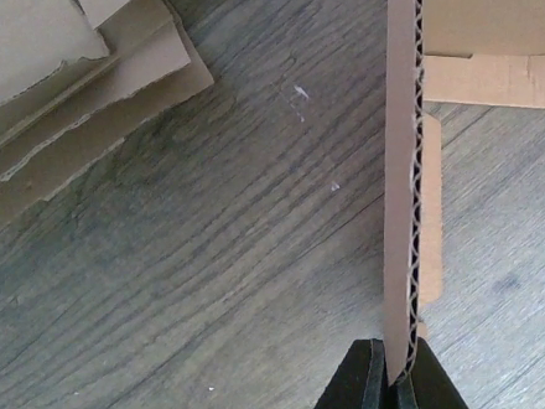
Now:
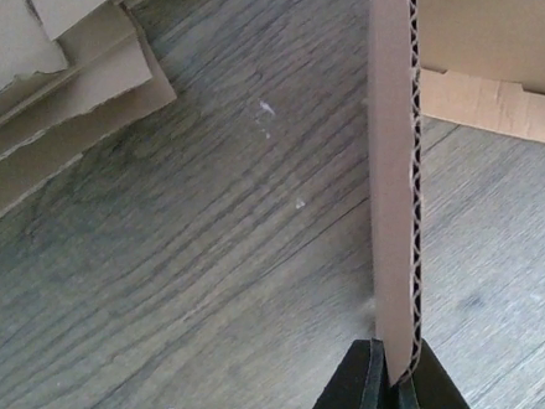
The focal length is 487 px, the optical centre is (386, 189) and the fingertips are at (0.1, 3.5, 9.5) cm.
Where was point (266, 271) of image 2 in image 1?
[302, 253]
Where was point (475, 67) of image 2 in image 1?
[502, 46]
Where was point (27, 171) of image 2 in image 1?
[73, 156]
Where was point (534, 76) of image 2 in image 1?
out of view
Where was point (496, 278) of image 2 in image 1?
[532, 259]
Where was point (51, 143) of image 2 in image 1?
[94, 127]
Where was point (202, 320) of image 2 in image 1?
[240, 301]
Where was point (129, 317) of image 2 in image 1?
[170, 299]
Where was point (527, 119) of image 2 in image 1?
out of view
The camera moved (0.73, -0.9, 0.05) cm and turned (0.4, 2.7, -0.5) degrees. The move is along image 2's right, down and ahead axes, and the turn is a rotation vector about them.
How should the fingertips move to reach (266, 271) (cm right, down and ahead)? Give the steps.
Match in image 1: (302, 253)
Lens distortion: small
Corrected for the turn = (302, 253) rotated by (-0.4, -2.7, 0.5) degrees = (277, 256)
Parallax in y = 256 - 271 = -15 px
Pixels from centre = 256 - 189 = 67 px
Depth = (focal length * move down - pixels from centre * move ahead) / parallax = (487 * (-0.9) - 67 * 0.05) / (-15) = (-438.3 - 3.35) / (-15) = -441.65 / (-15) = 29.4 cm
Right of the camera = (x - centre x) * depth / focal length = (266 - 386) * 29.4 / 487 = -7.2 cm
Down from the camera = (y - centre y) * depth / focal length = (271 - 189) * 29.4 / 487 = 5.0 cm
From the fingertips = (right, down, depth) - fingertips = (-7.2, 5.0, 29.4) - (0.1, 3.5, 9.5) = (-7.3, 1.5, 19.9) cm
If I closed now, would that point be between the fingertips? no
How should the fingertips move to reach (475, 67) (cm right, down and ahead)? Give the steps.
Match in image 1: (502, 46)
Lens distortion: small
Corrected for the turn = (502, 46) rotated by (-0.4, -2.7, 0.5) degrees = (479, 52)
Parallax in y = 52 - 67 = -15 px
Pixels from centre = 52 - 189 = -137 px
Depth = (focal length * move down - pixels from centre * move ahead) / parallax = (487 * (-0.9) - (-137) * 0.05) / (-15) = (-438.3 - (-6.85)) / (-15) = -431.45 / (-15) = 28.8 cm
Right of the camera = (x - centre x) * depth / focal length = (475 - 386) * 28.8 / 487 = 5.3 cm
Down from the camera = (y - centre y) * depth / focal length = (67 - 189) * 28.8 / 487 = -7.2 cm
From the fingertips = (right, down, depth) - fingertips = (5.3, -7.2, 28.8) - (0.1, 3.5, 9.5) = (5.2, -10.7, 19.3) cm
If I closed now, would that point be between the fingertips? no
